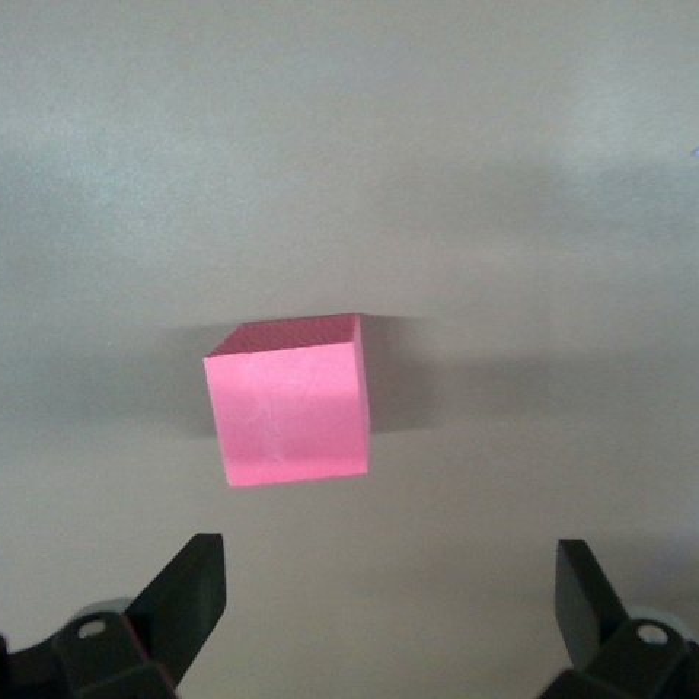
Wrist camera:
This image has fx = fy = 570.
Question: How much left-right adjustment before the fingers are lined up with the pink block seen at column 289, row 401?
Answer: left by 4.7 centimeters

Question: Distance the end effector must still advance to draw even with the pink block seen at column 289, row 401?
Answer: 7.2 centimeters

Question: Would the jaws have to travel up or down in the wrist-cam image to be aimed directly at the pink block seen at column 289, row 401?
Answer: up

